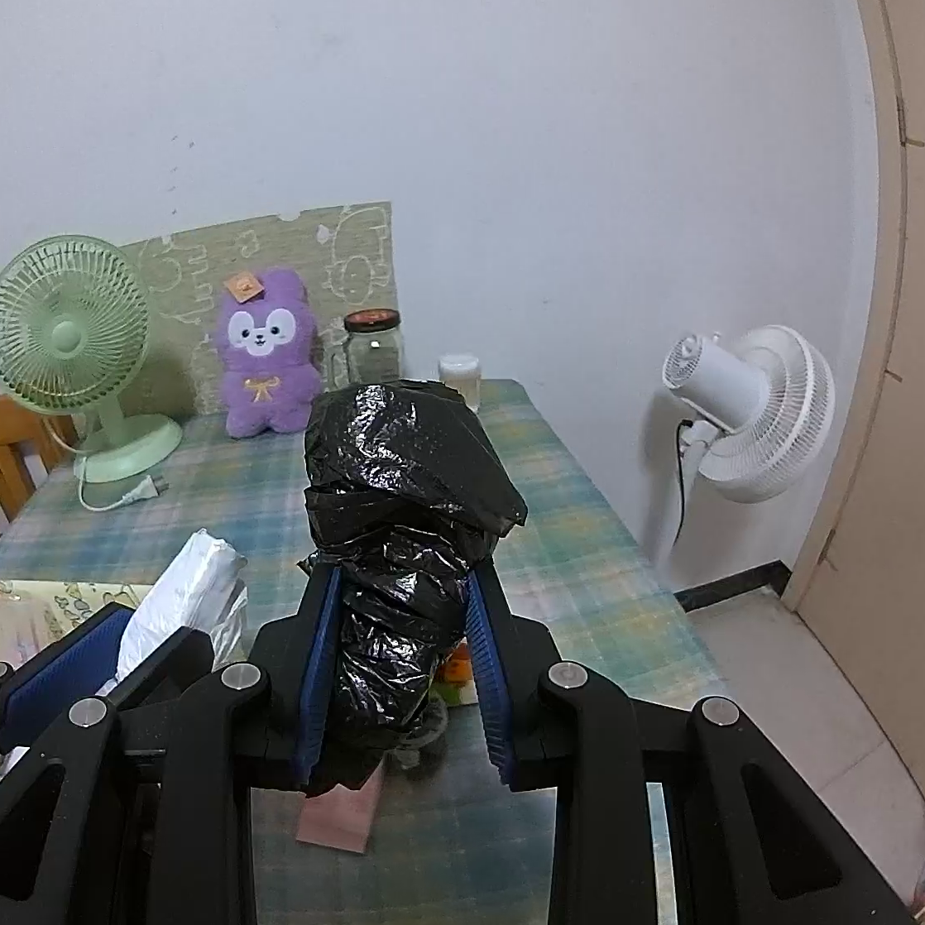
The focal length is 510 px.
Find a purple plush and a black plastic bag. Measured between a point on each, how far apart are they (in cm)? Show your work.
Purple plush: at (265, 337), depth ≈ 63.8 cm
Black plastic bag: at (408, 499), depth ≈ 11.5 cm
Offset in the image plane ≈ 23.9 cm
Depth offset = 63.8 − 11.5 = 52.3 cm
Distance = √(offset in the image plane² + depth offset²) = √(23.9² + 52.3²) = 57.5 cm
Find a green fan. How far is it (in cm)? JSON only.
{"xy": [64, 327], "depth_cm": 46.8}
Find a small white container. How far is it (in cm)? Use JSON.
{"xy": [458, 371], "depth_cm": 65.1}
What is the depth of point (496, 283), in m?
0.72
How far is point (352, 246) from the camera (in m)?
0.68
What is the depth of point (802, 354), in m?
0.57
